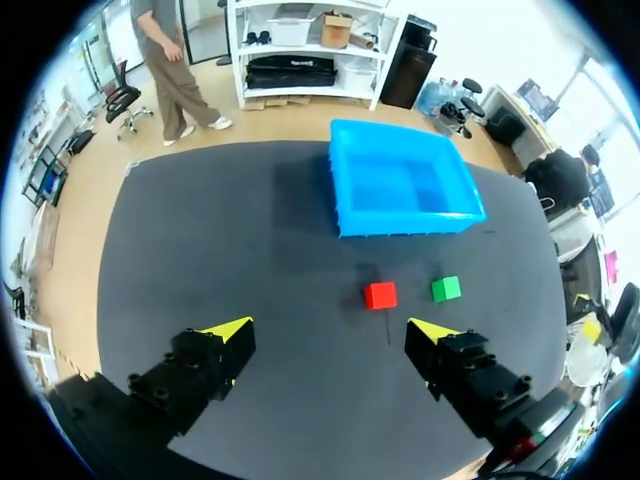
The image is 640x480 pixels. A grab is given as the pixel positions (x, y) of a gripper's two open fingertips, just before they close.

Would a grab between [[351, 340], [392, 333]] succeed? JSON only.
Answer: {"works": false, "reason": "misses"}

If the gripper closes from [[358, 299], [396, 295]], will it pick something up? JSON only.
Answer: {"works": true}

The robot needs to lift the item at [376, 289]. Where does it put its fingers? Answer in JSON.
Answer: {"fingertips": [[355, 295], [398, 298]]}

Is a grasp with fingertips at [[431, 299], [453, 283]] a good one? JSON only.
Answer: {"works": true}

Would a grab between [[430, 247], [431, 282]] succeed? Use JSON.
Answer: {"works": false, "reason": "finger_hits_object"}

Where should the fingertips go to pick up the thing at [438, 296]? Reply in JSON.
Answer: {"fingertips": [[444, 273], [444, 308]]}

